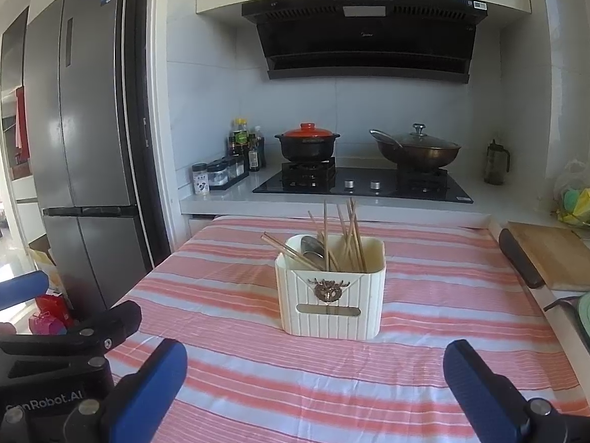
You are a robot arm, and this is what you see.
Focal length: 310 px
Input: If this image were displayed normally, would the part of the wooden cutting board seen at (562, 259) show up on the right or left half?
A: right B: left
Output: A
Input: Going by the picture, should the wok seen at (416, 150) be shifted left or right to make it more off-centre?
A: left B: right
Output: B
